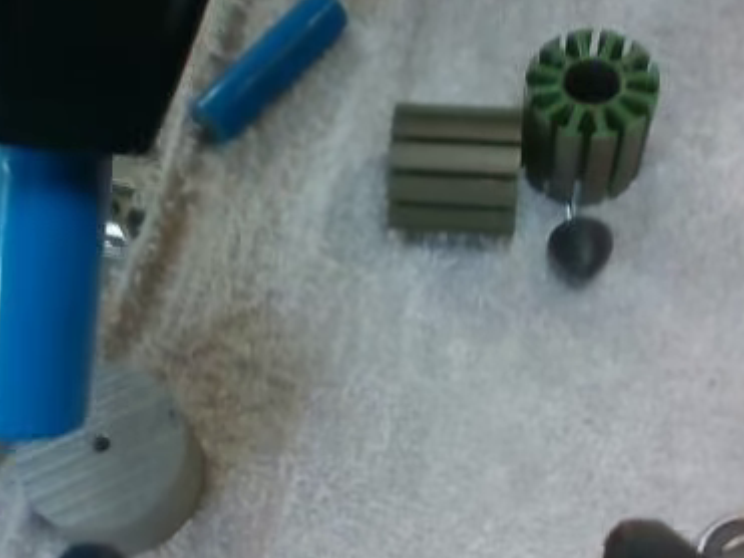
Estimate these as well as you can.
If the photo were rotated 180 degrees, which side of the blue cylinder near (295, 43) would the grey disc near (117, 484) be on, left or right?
right

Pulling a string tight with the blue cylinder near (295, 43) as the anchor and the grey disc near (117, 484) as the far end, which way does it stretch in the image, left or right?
left

